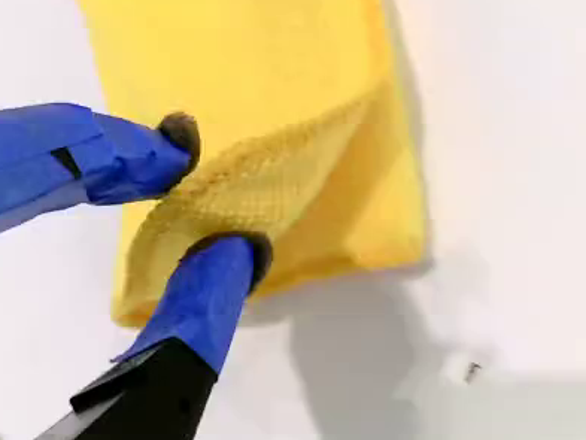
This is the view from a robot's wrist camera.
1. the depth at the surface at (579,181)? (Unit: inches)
The surface at (579,181) lies at roughly 6.2 inches from the camera.
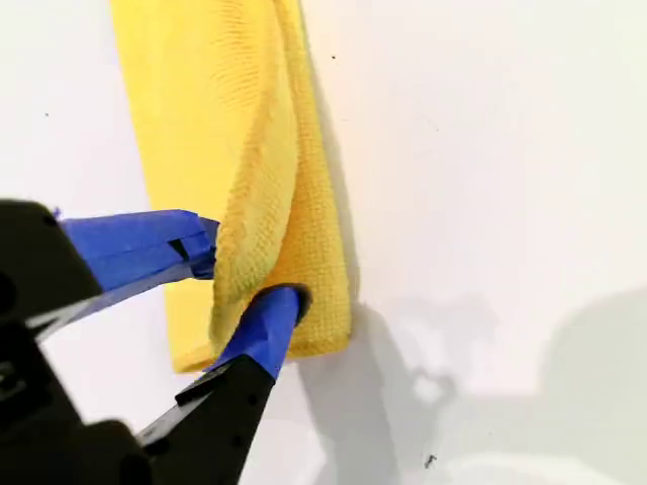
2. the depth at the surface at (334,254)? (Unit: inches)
The surface at (334,254) lies at roughly 6.2 inches from the camera.
